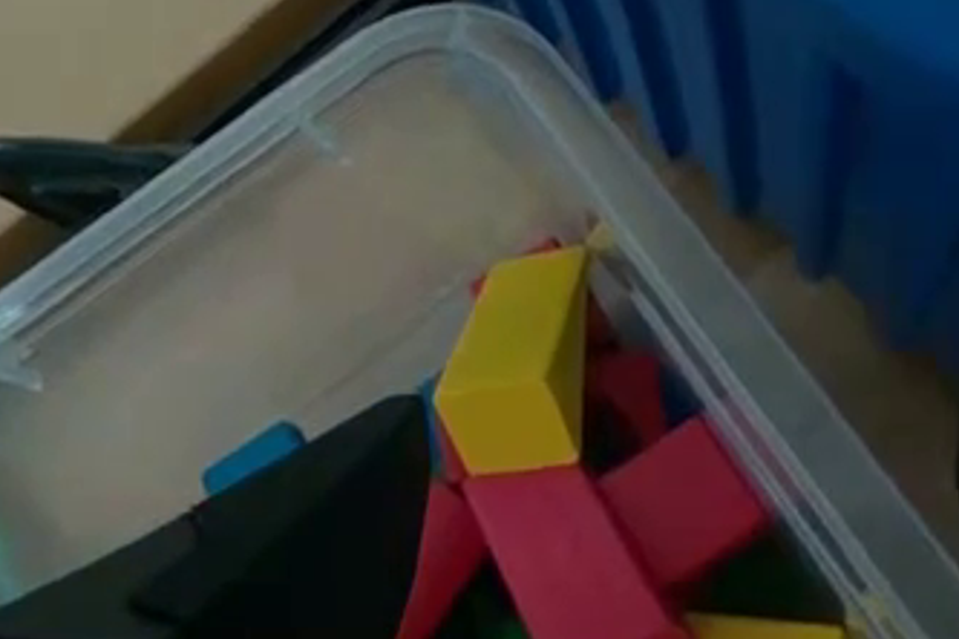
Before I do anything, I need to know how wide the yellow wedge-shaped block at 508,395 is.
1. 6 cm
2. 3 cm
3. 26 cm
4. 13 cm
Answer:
2
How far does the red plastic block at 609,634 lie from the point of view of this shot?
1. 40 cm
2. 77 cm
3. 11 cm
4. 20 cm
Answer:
4
